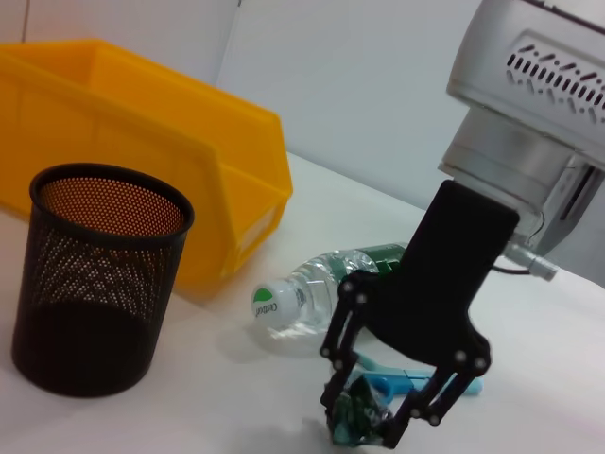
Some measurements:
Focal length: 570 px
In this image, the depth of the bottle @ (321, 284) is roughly 414 mm.
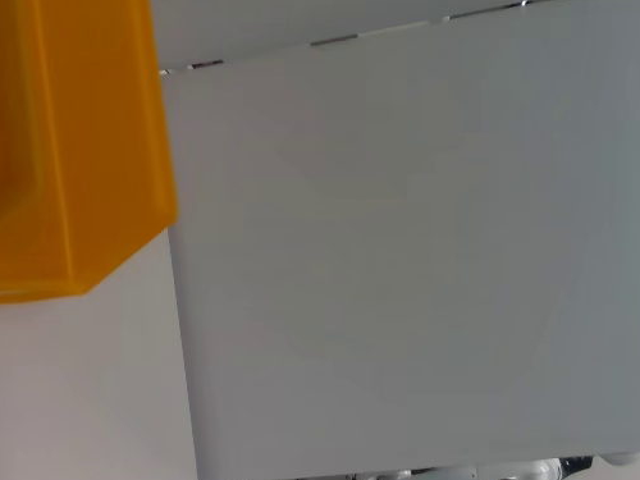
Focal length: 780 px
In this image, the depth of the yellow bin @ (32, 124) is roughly 290 mm.
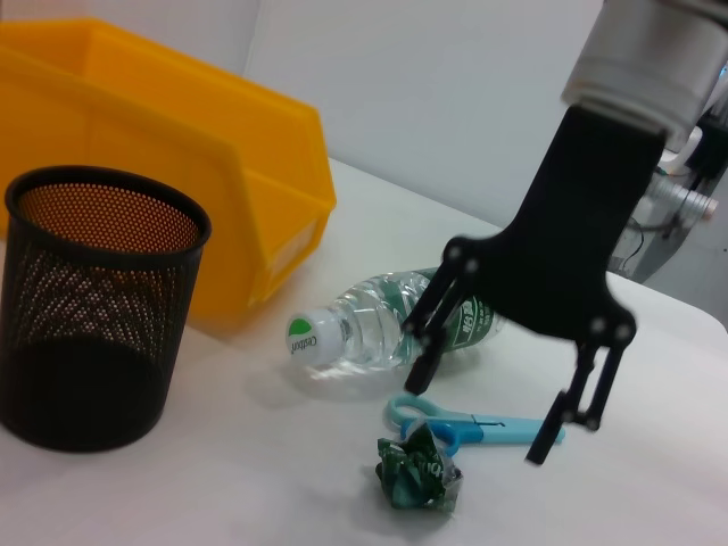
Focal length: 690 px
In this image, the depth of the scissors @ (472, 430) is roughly 401 mm.
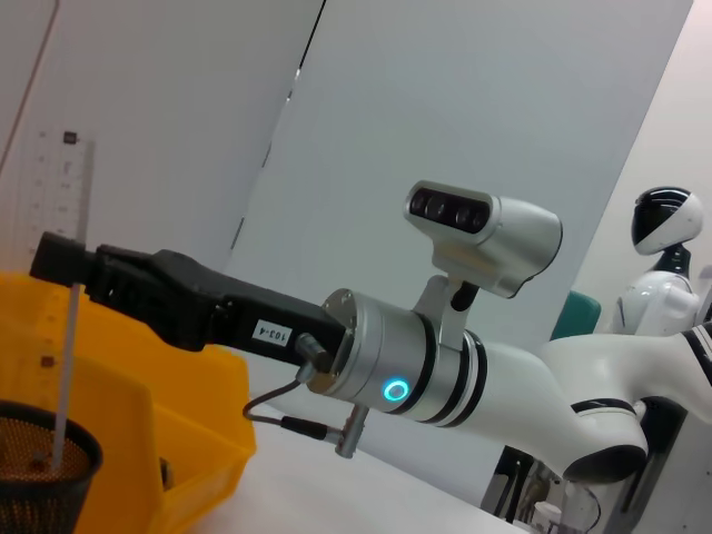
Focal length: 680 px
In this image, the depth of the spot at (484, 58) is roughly 780 mm.
